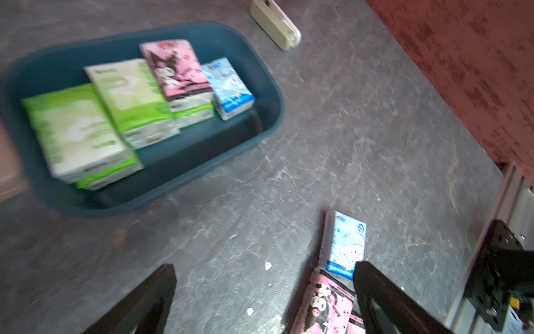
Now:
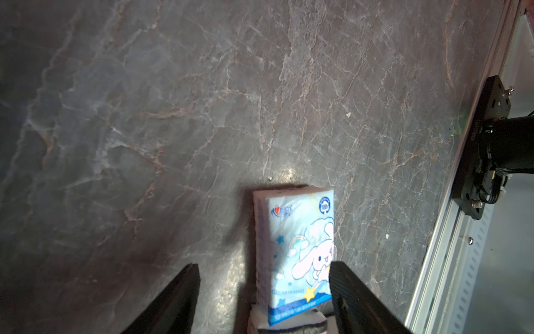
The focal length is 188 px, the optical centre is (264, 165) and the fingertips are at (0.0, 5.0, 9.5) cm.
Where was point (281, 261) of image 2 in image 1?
[337, 240]
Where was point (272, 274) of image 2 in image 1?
[332, 244]
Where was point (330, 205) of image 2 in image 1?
[364, 230]
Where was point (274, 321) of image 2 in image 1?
[329, 269]
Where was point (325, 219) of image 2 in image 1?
[360, 234]
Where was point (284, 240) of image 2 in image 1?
[340, 231]
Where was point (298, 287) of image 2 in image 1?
[343, 258]
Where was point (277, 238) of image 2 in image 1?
[337, 229]
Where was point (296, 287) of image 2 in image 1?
[342, 257]
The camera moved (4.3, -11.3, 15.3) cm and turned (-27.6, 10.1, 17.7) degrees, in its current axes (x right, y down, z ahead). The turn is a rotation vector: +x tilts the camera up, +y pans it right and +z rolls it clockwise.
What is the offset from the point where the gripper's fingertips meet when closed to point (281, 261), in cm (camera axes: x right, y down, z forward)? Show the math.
Match in image 1: (337, 240)
Lens distortion: small
Without the rotation = (337, 240) rotated by (27.6, -10.1, -17.7) degrees = (303, 127)
Disparity in y = 127 - 261 = -134 px
Pixels from centre = 127 - 165 = -38 px
Depth = (focal length * move down - pixels from centre * move ahead) / disparity = (188 * (-11.3) - (-38) * 15.3) / (-134) = (-2124.4 - (-581.4)) / (-134) = -1543 / (-134) = 11.5 cm
Right of the camera: about 1.0 cm
Down from the camera: about 5.5 cm
From the fingertips = (right, down, depth) - fingertips = (1.0, 5.5, 11.5) - (0.0, 5.0, 9.5) = (1.0, 0.5, 2.0) cm
Between the fingers? no
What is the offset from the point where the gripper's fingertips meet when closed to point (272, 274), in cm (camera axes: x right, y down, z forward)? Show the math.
Match in image 1: (332, 244)
Lens distortion: small
Without the rotation = (332, 244) rotated by (27.6, -10.1, -17.7) degrees = (299, 132)
Disparity in y = 132 - 274 = -142 px
Pixels from centre = 132 - 165 = -33 px
Depth = (focal length * move down - pixels from centre * move ahead) / disparity = (188 * (-11.3) - (-33) * 15.3) / (-142) = (-2124.4 - (-504.9)) / (-142) = -1619.5 / (-142) = 11.4 cm
Right of the camera: about 0.5 cm
Down from the camera: about 6.2 cm
From the fingertips = (right, down, depth) - fingertips = (0.5, 6.2, 11.4) - (0.0, 5.0, 9.5) = (0.5, 1.2, 1.9) cm
Between the fingers? no
